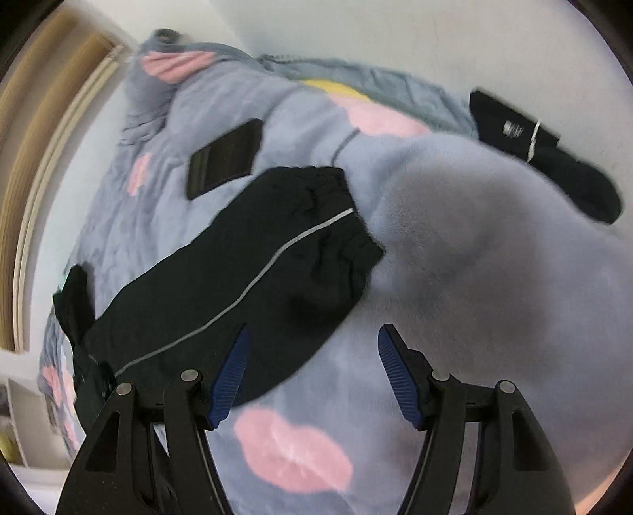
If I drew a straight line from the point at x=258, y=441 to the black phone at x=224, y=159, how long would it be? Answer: roughly 12 in
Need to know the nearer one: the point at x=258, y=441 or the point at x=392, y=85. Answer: the point at x=258, y=441
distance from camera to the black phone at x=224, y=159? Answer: roughly 10 in
